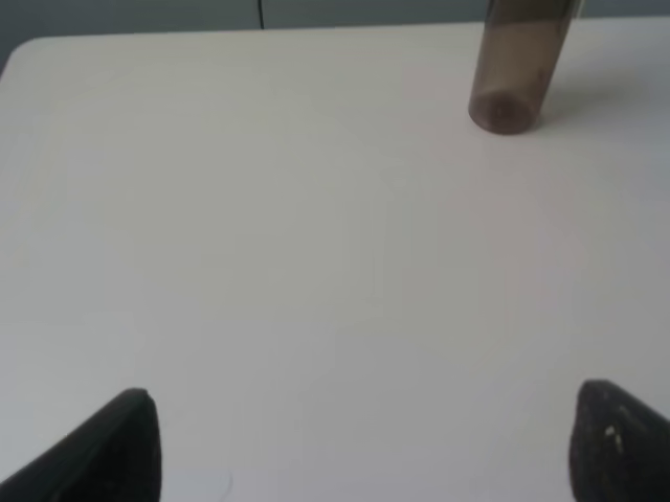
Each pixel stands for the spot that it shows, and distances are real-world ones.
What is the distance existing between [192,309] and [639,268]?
0.325 m

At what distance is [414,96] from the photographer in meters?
0.591

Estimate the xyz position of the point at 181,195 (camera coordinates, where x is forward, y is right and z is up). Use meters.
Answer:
(0.513, -0.122, 0.043)

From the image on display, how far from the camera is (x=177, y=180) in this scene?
52.3 centimetres

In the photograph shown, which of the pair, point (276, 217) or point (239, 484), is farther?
point (276, 217)

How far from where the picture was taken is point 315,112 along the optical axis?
1.893ft

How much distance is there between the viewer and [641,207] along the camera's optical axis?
20.04 inches

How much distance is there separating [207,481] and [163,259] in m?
0.170

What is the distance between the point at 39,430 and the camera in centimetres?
38.9

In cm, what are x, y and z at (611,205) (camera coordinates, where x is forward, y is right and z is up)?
(51.0, 22.1, 3.4)

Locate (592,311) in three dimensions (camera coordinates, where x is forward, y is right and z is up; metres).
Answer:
(0.447, 0.180, -0.044)

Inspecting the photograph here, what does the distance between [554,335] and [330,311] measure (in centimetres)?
15.3

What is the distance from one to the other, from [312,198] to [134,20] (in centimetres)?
43.4

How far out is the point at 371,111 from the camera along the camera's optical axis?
57.8cm

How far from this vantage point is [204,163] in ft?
1.755

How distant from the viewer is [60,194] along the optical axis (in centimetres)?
51.1

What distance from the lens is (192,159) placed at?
0.537m

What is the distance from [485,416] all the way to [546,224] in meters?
0.174

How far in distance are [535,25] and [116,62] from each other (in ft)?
1.263

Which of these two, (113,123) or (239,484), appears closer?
(239,484)

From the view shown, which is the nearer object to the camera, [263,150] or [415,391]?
[415,391]
